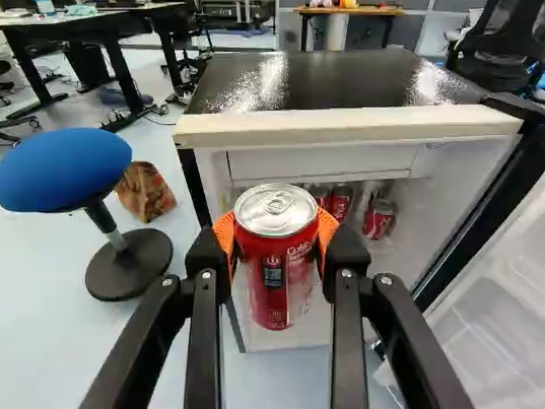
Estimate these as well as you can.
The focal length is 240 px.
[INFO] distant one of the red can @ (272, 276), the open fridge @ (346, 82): open fridge
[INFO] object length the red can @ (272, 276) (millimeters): 115
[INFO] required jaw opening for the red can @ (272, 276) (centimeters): 4.7
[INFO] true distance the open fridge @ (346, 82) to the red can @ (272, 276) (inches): 13.5
